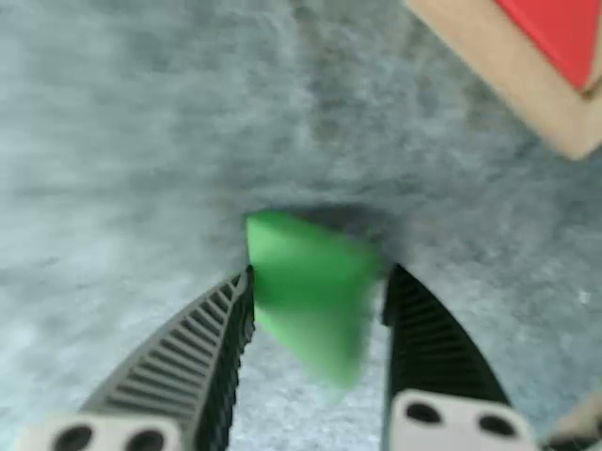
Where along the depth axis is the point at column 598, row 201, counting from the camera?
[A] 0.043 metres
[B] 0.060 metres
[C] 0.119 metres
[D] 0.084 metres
C
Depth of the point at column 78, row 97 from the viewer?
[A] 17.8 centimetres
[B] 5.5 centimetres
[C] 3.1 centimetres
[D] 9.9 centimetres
D
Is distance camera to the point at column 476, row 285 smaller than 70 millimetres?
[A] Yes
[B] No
B
